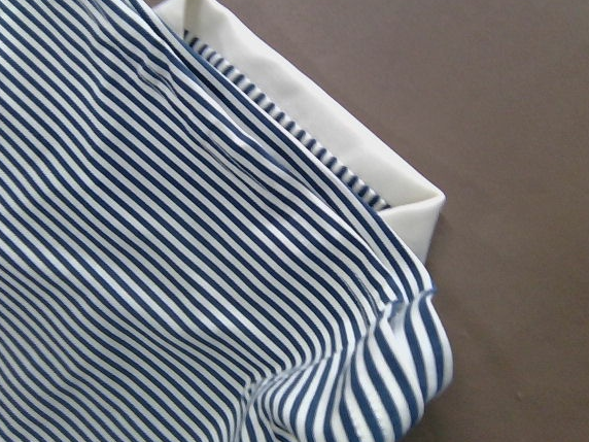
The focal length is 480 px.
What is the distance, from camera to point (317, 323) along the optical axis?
227 mm

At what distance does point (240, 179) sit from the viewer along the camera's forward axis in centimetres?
23.2

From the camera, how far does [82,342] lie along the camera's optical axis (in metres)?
0.246

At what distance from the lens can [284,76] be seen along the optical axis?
230mm

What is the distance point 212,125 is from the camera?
23.0cm

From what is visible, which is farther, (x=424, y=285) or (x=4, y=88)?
(x=4, y=88)

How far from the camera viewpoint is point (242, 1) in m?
0.243

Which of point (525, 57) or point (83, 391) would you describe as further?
point (83, 391)

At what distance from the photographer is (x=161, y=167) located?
239mm

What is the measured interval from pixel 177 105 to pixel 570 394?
23.2 cm

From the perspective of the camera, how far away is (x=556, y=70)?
8.90 inches

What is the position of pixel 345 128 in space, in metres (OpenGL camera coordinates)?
(0.025, 0.045, -0.233)

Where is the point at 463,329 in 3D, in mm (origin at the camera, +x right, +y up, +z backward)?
(81, -52, -229)

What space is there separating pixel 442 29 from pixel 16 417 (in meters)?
0.300

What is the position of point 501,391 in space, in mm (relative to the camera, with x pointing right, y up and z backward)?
(98, -80, -227)

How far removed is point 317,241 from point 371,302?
38 mm

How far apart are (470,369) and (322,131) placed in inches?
5.28

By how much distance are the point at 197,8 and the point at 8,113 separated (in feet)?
0.392

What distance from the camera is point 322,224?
0.227 meters

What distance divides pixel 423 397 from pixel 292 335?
0.213 feet
